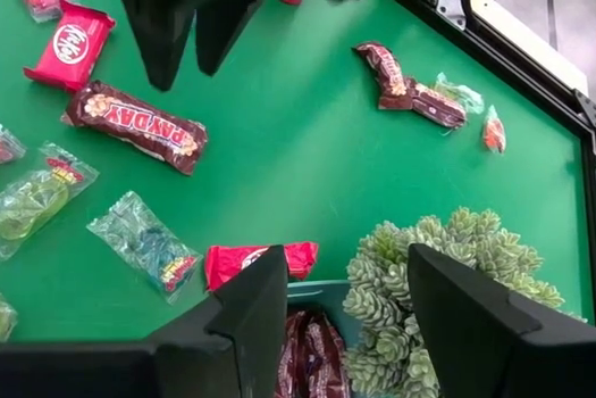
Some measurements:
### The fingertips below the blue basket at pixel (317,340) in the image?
No.

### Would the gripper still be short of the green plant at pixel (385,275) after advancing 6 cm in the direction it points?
yes

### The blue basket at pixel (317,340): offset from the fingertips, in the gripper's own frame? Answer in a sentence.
Measured from the fingertips in the tool frame, the blue basket at pixel (317,340) lies 0.6 cm left, 12.7 cm down and 11.4 cm forward.

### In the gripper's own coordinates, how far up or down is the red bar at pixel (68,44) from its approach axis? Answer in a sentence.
The TCP, moving up or down in the gripper's frame to center on the red bar at pixel (68,44), needs to go 7.0 cm up.

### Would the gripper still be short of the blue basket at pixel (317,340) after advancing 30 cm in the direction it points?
no

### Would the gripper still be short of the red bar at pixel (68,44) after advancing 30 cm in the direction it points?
no

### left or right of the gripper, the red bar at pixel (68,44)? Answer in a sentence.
To line up with the red bar at pixel (68,44), the gripper must shift left.

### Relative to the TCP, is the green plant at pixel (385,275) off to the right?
yes

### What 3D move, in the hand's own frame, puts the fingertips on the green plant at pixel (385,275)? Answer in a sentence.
The TCP reaches the green plant at pixel (385,275) after a tool-frame translation of 3.4 cm right, 6.2 cm down and 9.4 cm forward.

